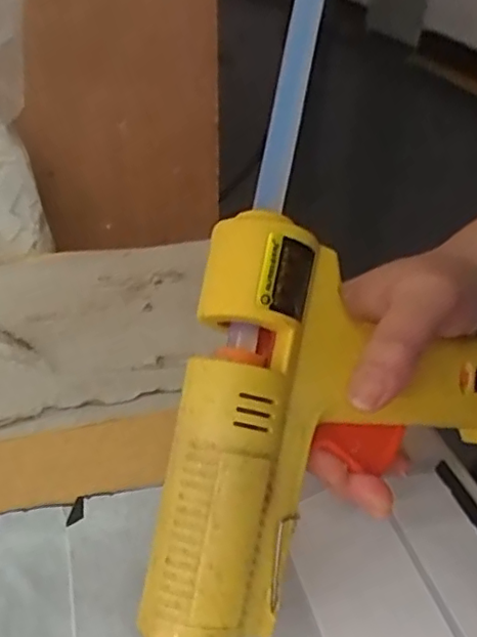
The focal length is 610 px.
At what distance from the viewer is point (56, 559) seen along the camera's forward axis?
0.862 ft

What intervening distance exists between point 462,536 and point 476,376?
74 millimetres

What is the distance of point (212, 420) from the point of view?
212 mm

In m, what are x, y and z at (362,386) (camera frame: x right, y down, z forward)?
(0.046, 0.028, 0.237)

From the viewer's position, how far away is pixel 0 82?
45.9cm

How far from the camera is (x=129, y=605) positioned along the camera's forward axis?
0.24 metres

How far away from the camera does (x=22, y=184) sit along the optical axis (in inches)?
19.84

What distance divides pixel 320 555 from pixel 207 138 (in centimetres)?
43.6

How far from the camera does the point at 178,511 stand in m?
0.21

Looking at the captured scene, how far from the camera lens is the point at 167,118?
0.58 m

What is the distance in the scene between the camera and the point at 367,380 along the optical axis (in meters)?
0.24

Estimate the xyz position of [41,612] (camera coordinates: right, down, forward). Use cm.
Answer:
(-8.7, 13.0, 24.0)

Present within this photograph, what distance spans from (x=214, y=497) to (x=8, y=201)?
0.37 m

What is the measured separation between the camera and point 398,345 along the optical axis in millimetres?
240

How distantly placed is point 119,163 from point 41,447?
32.5 centimetres

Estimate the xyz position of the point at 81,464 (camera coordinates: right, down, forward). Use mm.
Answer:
(-88, 81, 323)

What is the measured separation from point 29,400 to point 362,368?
8.38 inches

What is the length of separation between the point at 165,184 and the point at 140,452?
341 millimetres
